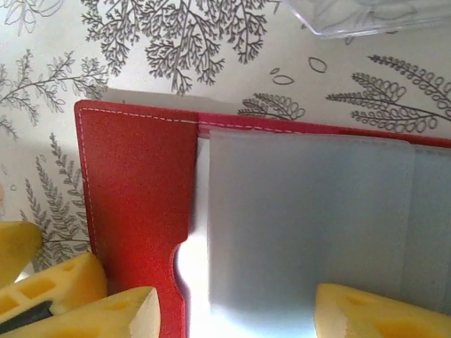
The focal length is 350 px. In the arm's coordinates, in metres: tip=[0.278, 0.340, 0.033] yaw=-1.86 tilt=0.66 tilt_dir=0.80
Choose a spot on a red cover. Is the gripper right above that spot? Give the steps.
Red cover: at (137, 149)
Going straight down, the gripper lands at: (264, 280)
Error right in the image: about -0.050 m
Error up in the image: about 0.037 m
Image right, in the arm's axes = (cos(yaw), sin(yaw)) = (cos(-1.86), sin(-1.86)) = (-0.285, -0.958)
Image up, in the arm's axes = (-sin(yaw), cos(yaw)) = (0.958, -0.285)
Move = error right * image right + error up * image up = -0.050 * (-0.285, -0.958) + 0.037 * (0.958, -0.285) = (0.050, 0.037) m
Target = tip + move = (0.278, 0.340) + (0.050, 0.037) = (0.328, 0.377) m
Distance to move = sqrt(0.050^2 + 0.037^2) = 0.062 m
Lined up (within 0.02 m)? 0.062 >= 0.02, so no
